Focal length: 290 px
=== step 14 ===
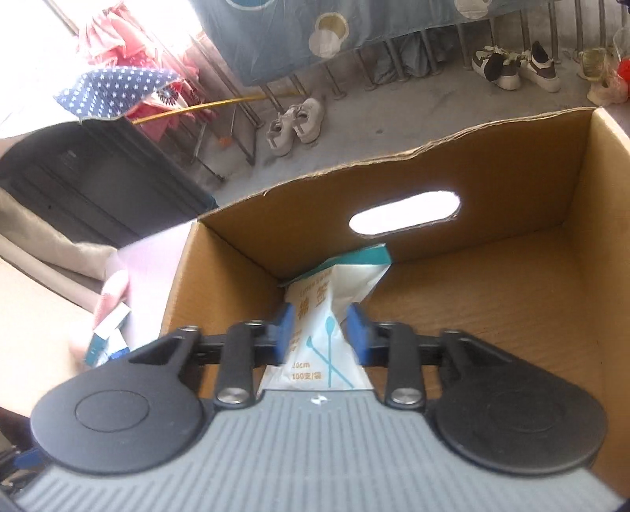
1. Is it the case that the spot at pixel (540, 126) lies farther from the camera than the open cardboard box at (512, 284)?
No.
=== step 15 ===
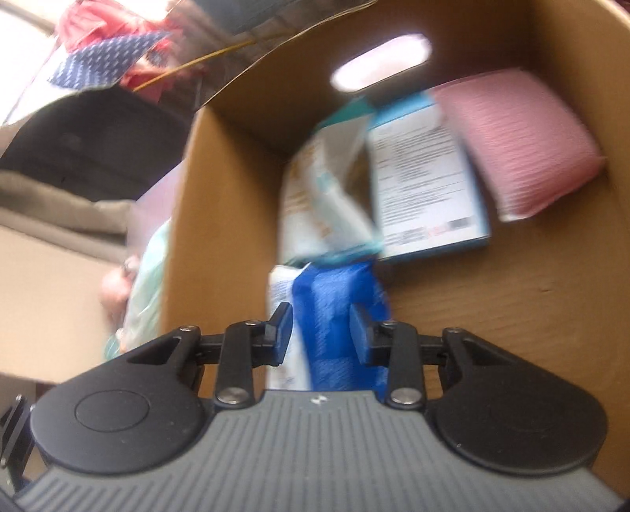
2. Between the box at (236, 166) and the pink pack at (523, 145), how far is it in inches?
Roughly 7.7 inches.
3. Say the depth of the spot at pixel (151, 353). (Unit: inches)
Roughly 2.8 inches.
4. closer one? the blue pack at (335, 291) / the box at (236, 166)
The blue pack.
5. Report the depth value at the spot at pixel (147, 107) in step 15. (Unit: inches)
Roughly 27.9 inches.
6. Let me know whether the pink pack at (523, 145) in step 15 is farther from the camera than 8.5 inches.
No.
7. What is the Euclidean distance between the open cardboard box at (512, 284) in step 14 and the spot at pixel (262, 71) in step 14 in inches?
Roughly 47.9 inches.
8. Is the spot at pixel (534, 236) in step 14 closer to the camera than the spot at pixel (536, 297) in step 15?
No.
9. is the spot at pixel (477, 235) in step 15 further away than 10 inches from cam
No.
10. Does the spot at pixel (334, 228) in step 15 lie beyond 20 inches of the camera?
No.
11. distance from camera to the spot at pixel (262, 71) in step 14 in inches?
Roughly 41.7 inches.
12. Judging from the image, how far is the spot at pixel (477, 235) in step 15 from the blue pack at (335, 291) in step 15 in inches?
Roughly 3.4 inches.
